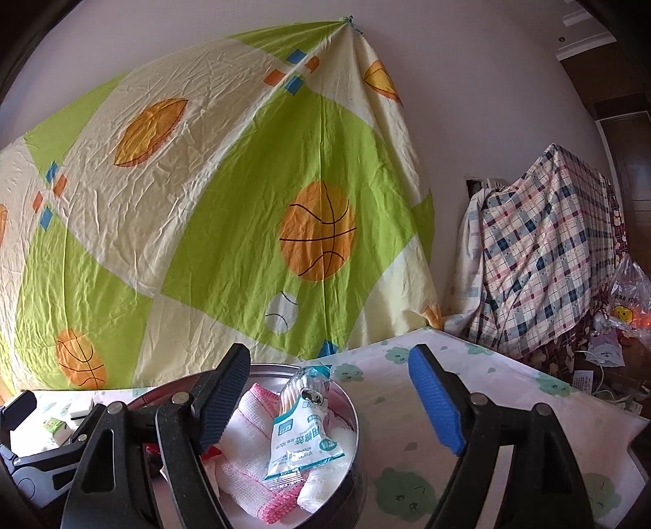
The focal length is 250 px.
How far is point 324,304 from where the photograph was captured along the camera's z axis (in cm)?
43.1

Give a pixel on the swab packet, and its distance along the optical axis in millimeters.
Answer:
[301, 427], 176 millimeters

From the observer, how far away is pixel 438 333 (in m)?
0.432

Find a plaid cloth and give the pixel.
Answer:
(545, 252)

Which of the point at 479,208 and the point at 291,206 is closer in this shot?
the point at 291,206

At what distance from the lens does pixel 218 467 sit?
158 mm

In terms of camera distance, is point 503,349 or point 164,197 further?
point 503,349

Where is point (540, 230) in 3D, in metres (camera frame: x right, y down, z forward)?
(0.457, -0.107, 0.386)

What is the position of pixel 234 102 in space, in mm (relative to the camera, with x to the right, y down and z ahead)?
(-167, -315, 339)

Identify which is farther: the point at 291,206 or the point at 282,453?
the point at 291,206

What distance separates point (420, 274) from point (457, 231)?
18.9 cm

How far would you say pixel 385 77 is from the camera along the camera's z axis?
39.2 centimetres

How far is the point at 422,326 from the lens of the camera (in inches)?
18.77

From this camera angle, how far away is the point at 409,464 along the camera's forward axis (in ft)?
0.557

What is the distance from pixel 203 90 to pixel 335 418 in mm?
532

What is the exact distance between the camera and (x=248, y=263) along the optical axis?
0.400 m

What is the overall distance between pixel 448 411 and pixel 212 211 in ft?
1.306

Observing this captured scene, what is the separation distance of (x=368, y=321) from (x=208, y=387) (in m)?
0.396

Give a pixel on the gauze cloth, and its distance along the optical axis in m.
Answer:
(248, 440), 0.182 m

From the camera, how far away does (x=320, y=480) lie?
5.33 inches
